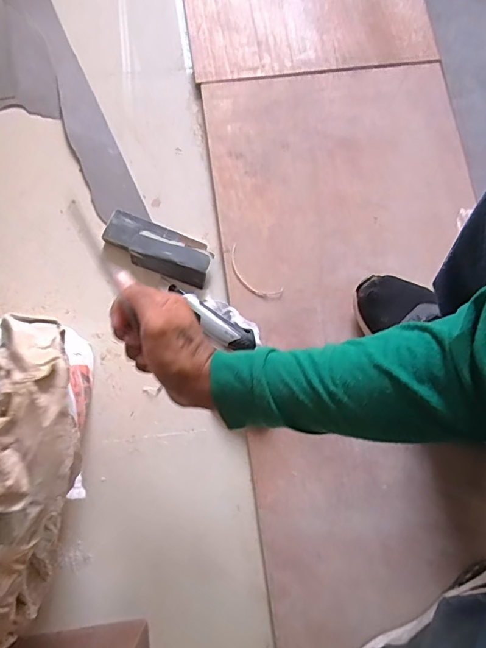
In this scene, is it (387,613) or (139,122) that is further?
(139,122)

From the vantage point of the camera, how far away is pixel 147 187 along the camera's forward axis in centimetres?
70.6

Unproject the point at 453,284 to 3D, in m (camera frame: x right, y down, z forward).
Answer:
(0.205, -0.039, 0.437)

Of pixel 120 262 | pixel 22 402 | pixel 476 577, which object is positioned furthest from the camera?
pixel 120 262

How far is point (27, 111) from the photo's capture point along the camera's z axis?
0.733 m

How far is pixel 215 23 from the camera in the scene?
2.544 ft

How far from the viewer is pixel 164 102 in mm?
744

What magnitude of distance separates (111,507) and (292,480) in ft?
0.801

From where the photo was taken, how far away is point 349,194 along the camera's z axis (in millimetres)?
703

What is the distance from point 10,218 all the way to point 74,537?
1.577 feet

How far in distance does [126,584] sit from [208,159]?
625 mm

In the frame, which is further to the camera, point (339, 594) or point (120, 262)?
point (120, 262)

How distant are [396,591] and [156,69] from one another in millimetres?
857

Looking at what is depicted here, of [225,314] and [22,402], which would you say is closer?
[22,402]

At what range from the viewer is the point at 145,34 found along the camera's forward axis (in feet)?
2.480

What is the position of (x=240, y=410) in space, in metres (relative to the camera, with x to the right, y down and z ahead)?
(-0.002, 0.078, 0.407)

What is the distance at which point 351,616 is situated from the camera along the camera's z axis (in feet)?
1.831

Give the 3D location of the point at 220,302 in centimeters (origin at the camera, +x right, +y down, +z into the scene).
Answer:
(-3.3, -3.1, 65.5)

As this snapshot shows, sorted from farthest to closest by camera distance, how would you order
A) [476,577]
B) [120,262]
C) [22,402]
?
[120,262]
[476,577]
[22,402]

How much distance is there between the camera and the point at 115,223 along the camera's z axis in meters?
0.670

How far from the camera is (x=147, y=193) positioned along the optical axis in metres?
0.704

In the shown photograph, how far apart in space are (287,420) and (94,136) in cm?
58.0

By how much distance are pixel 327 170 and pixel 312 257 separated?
0.148 metres
